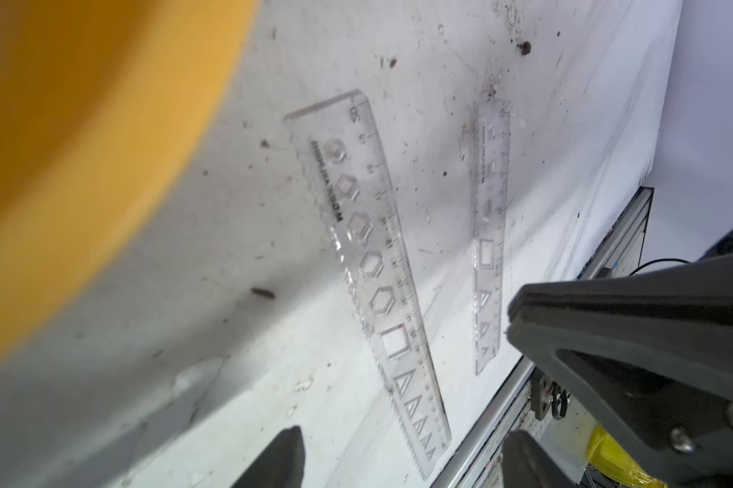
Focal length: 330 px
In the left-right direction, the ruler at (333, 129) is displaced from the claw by 2.5 cm to the left.
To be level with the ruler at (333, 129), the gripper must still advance 5.2 cm.
